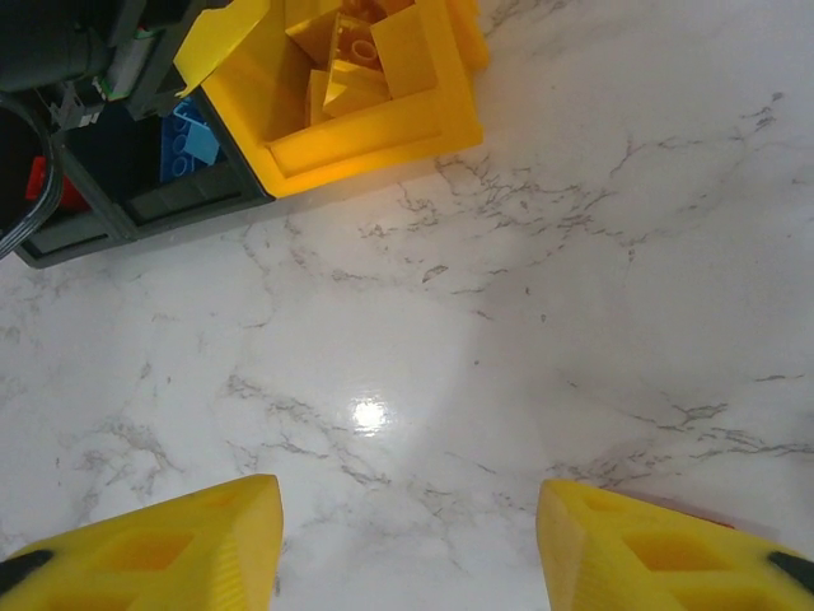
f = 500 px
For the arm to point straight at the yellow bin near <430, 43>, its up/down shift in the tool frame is 85 mm up.
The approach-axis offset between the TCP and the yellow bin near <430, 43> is 157 mm.
